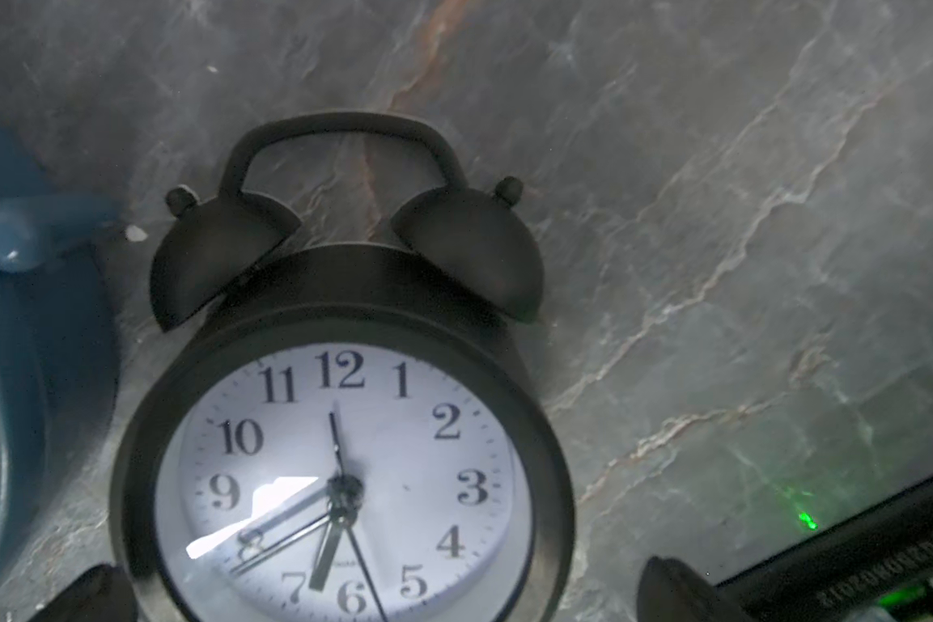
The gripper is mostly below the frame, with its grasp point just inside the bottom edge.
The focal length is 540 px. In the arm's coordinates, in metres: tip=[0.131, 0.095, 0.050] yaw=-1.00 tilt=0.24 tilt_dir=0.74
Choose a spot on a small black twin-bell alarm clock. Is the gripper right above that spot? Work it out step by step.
Small black twin-bell alarm clock: at (339, 484)
Where the gripper would land: (392, 541)
Error right in the picture ≈ -0.010 m
Error up in the picture ≈ 0.011 m
Picture right, in the arm's axes = (cos(yaw), sin(yaw)) = (cos(-1.00), sin(-1.00)) = (0.540, -0.841)
Picture up, in the arm's axes = (-sin(yaw), cos(yaw)) = (0.841, 0.540)
Move = error right · picture right + error up · picture up = -0.010 · (0.540, -0.841) + 0.011 · (0.841, 0.540) = (0.004, 0.014) m
New position = tip + move = (0.131, 0.095) + (0.004, 0.014) = (0.135, 0.109) m
Distance to move = √(0.004² + 0.014²) = 0.015 m
Lined up (within 0.02 m)? 0.015 < 0.02, so yes
